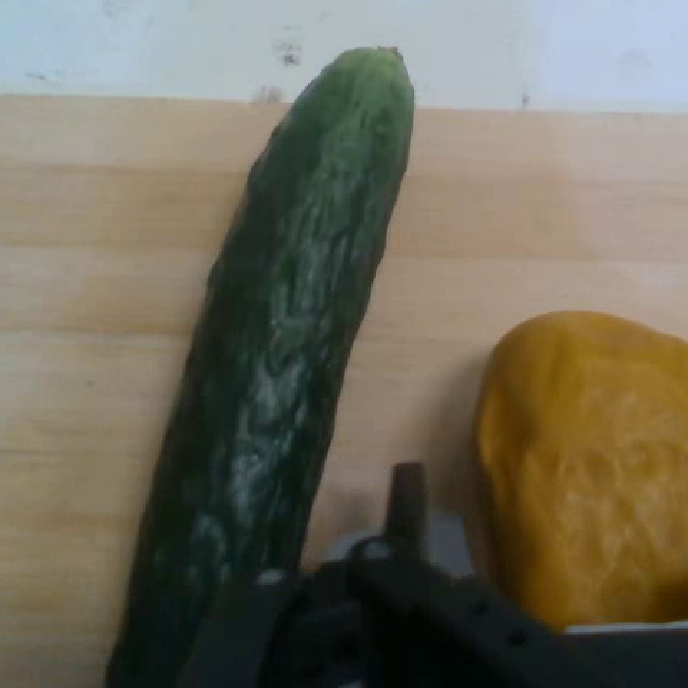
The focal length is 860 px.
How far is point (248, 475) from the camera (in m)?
0.19
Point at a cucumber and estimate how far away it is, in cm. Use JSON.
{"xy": [280, 387], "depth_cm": 20.1}
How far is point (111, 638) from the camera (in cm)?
22.4
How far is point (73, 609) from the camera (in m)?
0.23
